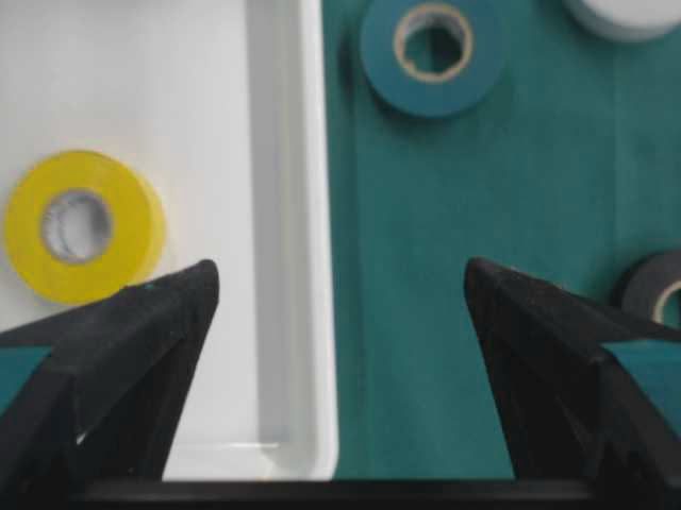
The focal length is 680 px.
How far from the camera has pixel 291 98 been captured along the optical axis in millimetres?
333

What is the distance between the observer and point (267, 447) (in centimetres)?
33.2

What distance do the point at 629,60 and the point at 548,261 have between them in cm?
11.0

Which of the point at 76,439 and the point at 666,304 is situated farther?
the point at 666,304

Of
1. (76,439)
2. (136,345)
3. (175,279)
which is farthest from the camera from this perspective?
(175,279)

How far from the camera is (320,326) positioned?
0.295 meters

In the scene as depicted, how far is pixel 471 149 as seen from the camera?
34.1 cm

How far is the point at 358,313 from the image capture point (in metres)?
0.338

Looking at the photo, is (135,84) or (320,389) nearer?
(320,389)

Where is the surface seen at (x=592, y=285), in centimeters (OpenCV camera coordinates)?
(12.9, 1.8, 33.3)

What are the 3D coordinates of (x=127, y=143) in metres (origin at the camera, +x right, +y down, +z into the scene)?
(-0.105, -0.055, 0.349)

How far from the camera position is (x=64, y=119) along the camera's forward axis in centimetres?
35.2

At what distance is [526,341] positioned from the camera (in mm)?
123

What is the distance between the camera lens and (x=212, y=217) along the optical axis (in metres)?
0.345

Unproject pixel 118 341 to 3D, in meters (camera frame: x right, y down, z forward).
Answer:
(-0.034, 0.015, 0.108)

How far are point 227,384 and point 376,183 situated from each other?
4.94 inches

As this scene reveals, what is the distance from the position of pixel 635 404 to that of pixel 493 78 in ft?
0.853

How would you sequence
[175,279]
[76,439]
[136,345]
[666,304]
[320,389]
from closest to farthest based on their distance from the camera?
[76,439] < [136,345] < [175,279] < [320,389] < [666,304]

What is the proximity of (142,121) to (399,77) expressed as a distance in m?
0.134

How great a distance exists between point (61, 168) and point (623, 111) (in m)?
0.279

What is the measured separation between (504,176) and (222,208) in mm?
143

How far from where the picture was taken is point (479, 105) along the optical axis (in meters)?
0.342

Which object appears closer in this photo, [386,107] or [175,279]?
[175,279]
